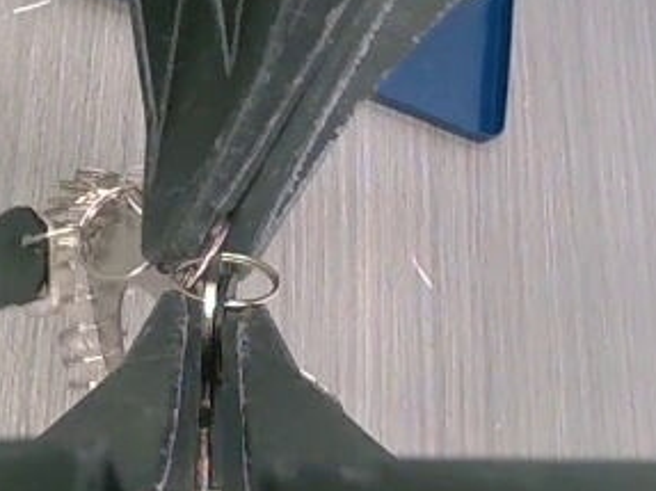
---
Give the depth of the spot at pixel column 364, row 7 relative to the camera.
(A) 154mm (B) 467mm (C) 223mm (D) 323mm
A
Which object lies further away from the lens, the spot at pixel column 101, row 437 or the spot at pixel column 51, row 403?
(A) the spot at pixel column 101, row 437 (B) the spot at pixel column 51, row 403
B
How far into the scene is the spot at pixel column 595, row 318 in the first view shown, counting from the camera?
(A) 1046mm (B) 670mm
B
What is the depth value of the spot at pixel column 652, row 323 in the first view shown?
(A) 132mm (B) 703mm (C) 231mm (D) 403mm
B
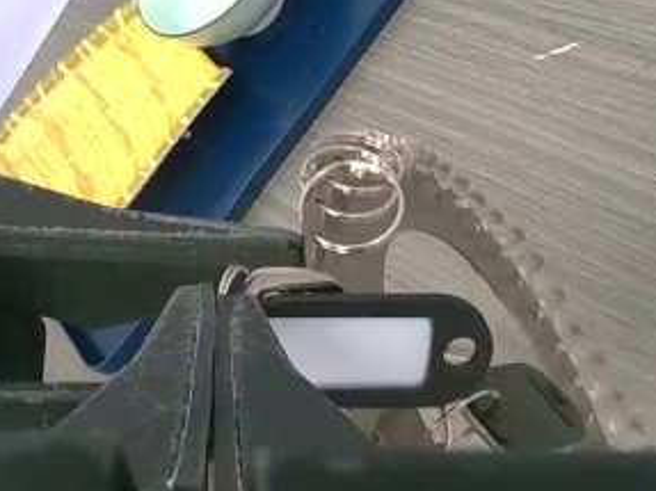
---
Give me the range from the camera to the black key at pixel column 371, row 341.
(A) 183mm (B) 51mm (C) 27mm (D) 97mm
A
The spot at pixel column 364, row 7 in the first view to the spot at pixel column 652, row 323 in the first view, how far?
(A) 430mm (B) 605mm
B
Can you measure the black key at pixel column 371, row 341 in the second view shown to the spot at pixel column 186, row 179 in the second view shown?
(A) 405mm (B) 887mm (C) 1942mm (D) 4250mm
A
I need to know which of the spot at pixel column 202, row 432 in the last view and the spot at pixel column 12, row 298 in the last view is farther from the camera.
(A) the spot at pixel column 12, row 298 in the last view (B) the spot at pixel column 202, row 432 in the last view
A
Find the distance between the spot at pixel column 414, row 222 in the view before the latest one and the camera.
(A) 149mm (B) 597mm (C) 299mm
B
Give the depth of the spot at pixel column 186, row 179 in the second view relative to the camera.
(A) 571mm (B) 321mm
A
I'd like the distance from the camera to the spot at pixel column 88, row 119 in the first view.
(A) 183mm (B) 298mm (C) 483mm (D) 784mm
C
